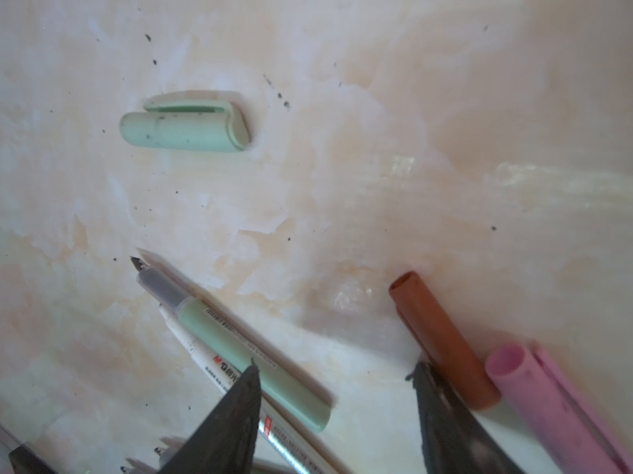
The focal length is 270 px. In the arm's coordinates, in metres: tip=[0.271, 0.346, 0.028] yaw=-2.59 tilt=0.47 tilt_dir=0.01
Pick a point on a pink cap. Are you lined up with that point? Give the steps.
Pink cap: at (551, 404)
Spot straight below the gripper: (348, 353)
Error right in the picture ≈ 0.065 m
Error up in the picture ≈ 0.006 m, after correcting for the viewing angle (in raw pixels, the point is below the landing spot)
Picture right, in the arm's axes = (cos(yaw), sin(yaw)) = (cos(-2.59), sin(-2.59)) = (-0.852, -0.524)
Picture up, in the arm's axes = (-sin(yaw), cos(yaw)) = (0.524, -0.852)
Move = error right · picture right + error up · picture up = 0.065 · (-0.852, -0.524) + 0.006 · (0.524, -0.852) = (-0.052, -0.039) m
Target = tip + move = (0.271, 0.346) + (-0.052, -0.039) = (0.219, 0.307) m
Length of the move = √((-0.052)² + (-0.039)²) = 0.065 m
Lined up (within 0.02 m)? 0.065 ≥ 0.02, so no
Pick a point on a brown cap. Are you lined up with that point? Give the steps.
Brown cap: at (444, 342)
Spot straight below the gripper: (348, 353)
Error right in the picture ≈ 0.034 m
Error up in the picture ≈ 0.018 m
Picture right, in the arm's axes = (cos(yaw), sin(yaw)) = (cos(-2.59), sin(-2.59)) = (-0.852, -0.524)
Picture up, in the arm's axes = (-sin(yaw), cos(yaw)) = (0.524, -0.852)
Move = error right · picture right + error up · picture up = 0.034 · (-0.852, -0.524) + 0.018 · (0.524, -0.852) = (-0.020, -0.033) m
Target = tip + move = (0.271, 0.346) + (-0.020, -0.033) = (0.251, 0.313) m
Length of the move = √((-0.020)² + (-0.033)²) = 0.039 m
Lined up (within 0.02 m)? 0.039 ≥ 0.02, so no
